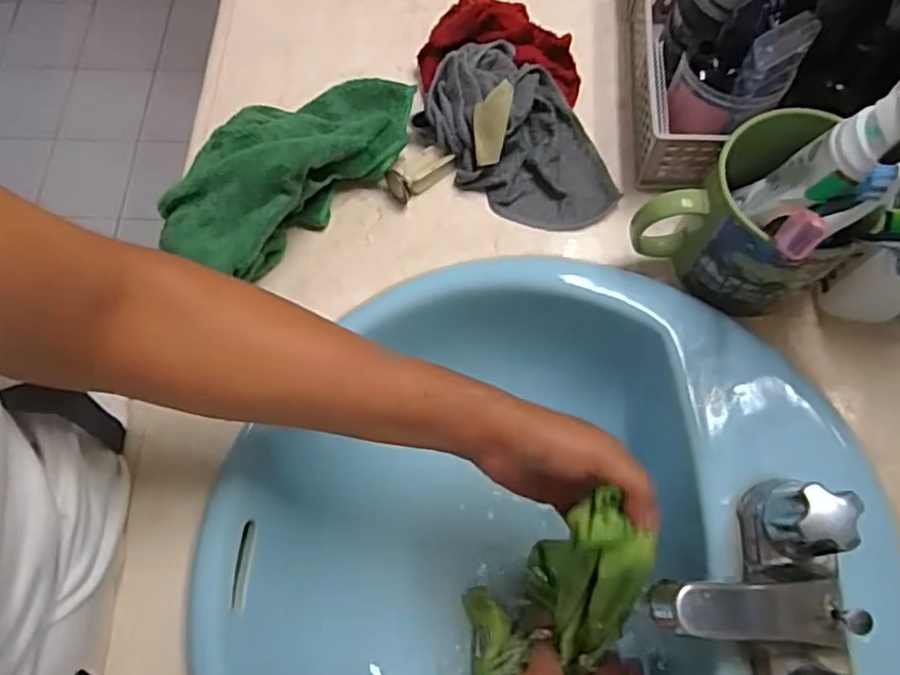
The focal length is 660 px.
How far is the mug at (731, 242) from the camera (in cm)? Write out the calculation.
Endpoints: (653, 257), (830, 114)
Real size: about 15.6 cm
Size in the image = sqrt((830 - 653)^2 + (257 - 114)^2) = 228 px
Distance from the camera = focal length * real size / size in the image = 660 * 15.6 / 228 = 45.2 cm
